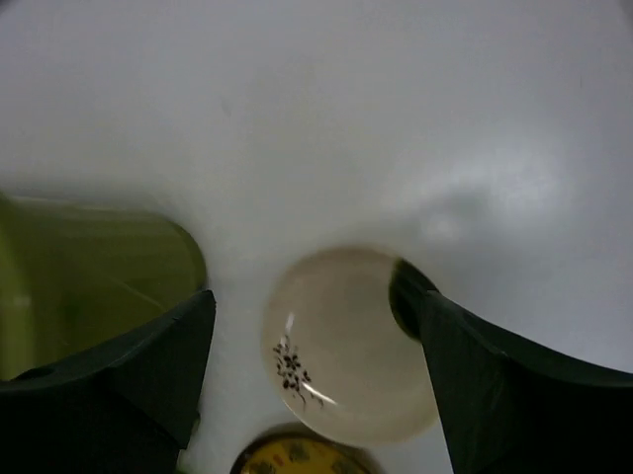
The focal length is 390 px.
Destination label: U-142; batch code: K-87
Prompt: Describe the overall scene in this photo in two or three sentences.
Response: A pale round dish with a dark floral design sits on a smooth whitish surface, with something dark green at its edge. A green container is at the left, and part of a yellow patterned round item shows at the bottom. Dark gripper fingers reach in from the lower corners.

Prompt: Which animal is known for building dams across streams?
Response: Beavers are known for building dams across streams.

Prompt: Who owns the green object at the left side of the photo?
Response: The photo can't show who owns it.

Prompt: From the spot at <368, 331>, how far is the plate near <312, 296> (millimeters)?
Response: 50 millimetres

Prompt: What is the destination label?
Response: U-142

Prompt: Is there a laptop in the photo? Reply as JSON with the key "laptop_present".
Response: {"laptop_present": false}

